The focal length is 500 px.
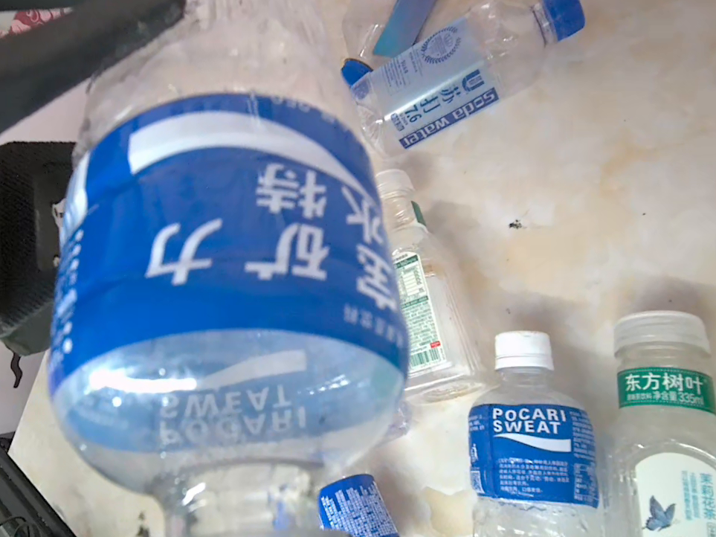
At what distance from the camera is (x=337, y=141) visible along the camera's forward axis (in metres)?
0.091

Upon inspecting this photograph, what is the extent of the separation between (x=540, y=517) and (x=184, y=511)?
0.257 meters

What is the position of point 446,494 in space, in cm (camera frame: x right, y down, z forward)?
(5.5, 14.5, 36.0)

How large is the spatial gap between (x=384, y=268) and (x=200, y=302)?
34mm

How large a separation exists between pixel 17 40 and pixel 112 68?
0.058 feet

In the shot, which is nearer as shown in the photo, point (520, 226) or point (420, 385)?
point (420, 385)

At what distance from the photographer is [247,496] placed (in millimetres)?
71

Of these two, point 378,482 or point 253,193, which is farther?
point 378,482

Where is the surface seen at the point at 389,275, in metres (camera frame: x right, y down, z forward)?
(0.004, 0.001, 0.087)

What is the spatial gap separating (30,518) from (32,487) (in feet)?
0.122

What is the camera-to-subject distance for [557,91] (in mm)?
411

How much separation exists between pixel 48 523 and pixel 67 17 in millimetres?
616

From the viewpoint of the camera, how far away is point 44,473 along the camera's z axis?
21.52 inches

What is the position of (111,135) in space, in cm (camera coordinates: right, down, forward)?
(-4.4, -2.2, 8.2)

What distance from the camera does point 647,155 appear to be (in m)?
0.372

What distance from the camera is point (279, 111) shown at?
0.281 feet

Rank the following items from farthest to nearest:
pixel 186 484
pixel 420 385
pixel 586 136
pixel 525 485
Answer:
1. pixel 586 136
2. pixel 420 385
3. pixel 525 485
4. pixel 186 484

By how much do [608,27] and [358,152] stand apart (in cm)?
38.3

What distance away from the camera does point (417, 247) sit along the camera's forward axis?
0.360m

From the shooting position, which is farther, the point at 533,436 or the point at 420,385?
the point at 420,385

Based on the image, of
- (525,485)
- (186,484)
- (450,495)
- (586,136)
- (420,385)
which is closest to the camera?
(186,484)

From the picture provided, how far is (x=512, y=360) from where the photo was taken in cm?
32.4

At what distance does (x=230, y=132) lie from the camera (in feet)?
0.260
